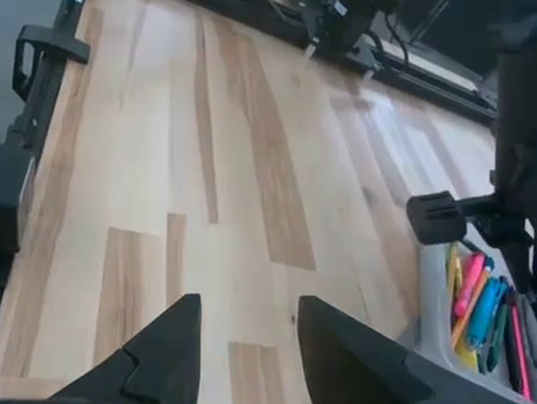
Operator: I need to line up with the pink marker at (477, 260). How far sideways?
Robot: right by 27.0 cm
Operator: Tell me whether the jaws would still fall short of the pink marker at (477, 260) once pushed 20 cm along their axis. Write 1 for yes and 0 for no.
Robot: 1
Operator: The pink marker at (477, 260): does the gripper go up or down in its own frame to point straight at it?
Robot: down
